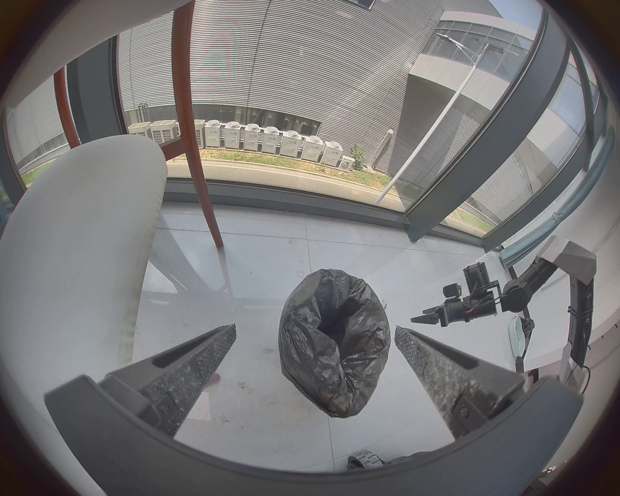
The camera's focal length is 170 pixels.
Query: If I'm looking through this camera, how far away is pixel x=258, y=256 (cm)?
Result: Approximately 56.9 centimetres
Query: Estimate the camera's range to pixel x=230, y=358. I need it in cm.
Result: Approximately 38.4 centimetres
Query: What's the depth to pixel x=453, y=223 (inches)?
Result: Approximately 44.1 inches
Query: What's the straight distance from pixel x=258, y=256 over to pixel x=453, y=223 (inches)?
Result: Approximately 58.7 inches
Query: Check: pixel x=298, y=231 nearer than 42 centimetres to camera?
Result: No
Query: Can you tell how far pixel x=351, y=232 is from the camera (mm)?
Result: Approximately 780 millimetres
